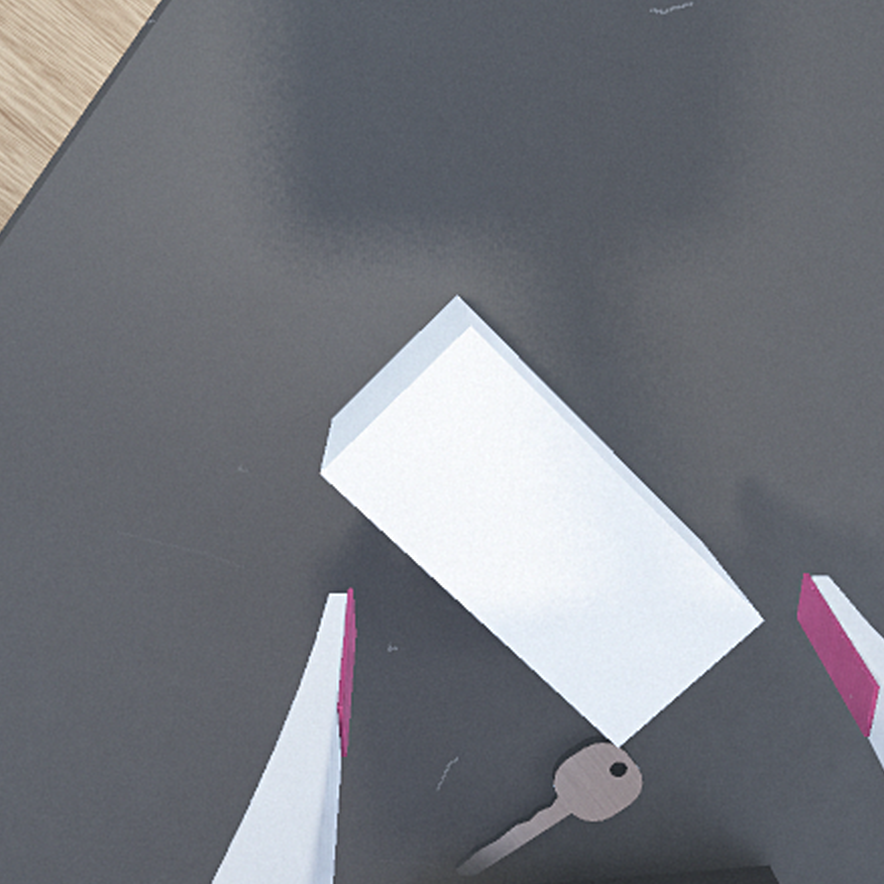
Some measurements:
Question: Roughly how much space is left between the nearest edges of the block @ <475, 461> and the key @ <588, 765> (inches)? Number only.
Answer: 0.8

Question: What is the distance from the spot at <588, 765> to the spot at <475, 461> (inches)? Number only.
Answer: 3.7

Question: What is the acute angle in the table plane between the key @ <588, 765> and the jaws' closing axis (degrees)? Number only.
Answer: 35

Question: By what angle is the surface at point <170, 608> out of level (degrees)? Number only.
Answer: 0

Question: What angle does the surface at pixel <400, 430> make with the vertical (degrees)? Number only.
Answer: 90

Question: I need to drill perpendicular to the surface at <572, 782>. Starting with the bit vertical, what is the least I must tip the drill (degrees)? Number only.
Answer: 0

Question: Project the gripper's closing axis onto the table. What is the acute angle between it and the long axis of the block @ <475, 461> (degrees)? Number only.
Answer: 47

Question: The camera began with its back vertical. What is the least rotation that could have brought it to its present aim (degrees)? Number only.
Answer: 74

